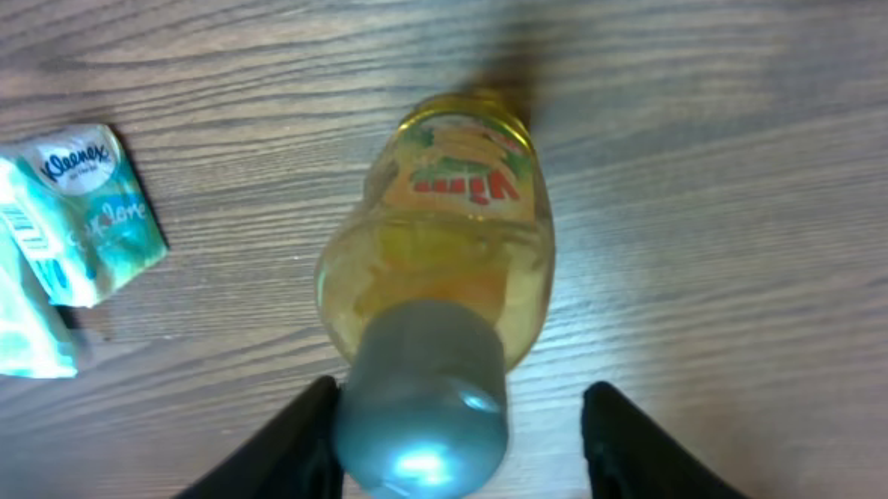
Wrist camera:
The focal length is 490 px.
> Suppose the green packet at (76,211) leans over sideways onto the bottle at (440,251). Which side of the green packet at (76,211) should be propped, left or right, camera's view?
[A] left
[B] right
B
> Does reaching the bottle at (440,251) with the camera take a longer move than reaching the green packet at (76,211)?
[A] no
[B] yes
A
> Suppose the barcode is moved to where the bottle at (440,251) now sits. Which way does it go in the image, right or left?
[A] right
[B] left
A
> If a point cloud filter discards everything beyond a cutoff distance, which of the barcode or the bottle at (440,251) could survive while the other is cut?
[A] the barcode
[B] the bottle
B
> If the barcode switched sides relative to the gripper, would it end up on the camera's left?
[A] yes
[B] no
B
